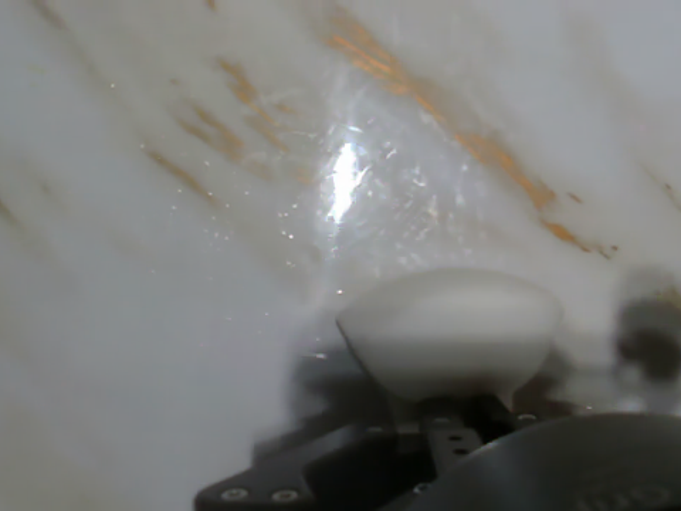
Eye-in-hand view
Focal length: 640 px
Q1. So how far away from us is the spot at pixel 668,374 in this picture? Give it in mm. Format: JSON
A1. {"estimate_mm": 222}

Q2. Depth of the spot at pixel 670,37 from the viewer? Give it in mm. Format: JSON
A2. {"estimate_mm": 224}

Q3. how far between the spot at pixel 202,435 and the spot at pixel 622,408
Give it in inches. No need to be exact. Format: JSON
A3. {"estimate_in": 6}

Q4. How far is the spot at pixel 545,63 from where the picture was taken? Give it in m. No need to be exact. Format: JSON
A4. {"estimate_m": 0.22}

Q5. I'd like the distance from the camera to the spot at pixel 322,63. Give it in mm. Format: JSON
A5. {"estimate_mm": 225}

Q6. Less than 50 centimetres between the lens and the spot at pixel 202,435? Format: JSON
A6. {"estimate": true}

